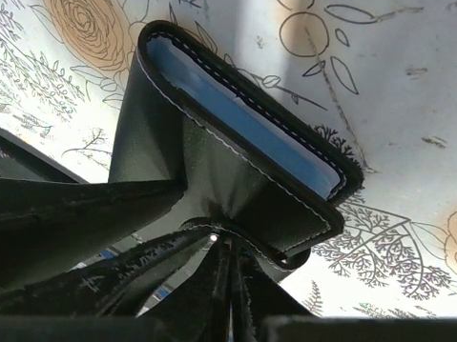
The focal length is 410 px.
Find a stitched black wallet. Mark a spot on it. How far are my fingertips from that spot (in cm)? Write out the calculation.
Where the fingertips would meet: pixel (231, 245), depth: about 14.9 cm
Stitched black wallet: pixel (208, 134), depth: about 11.6 cm
Forward = object depth - fingertip depth = 11.6 - 14.9 = -3.3 cm
Right of the fingertips: about -0.6 cm
Down from the fingertips: about -3.5 cm
Total distance = sqrt(forward^2 + right^2 + down^2) = sqrt((-3.3)^2 + (-0.6)^2 + (-3.5)^2) = 4.8 cm
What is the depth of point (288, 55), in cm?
10.2
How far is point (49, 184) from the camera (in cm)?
10.9
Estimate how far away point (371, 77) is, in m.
0.093
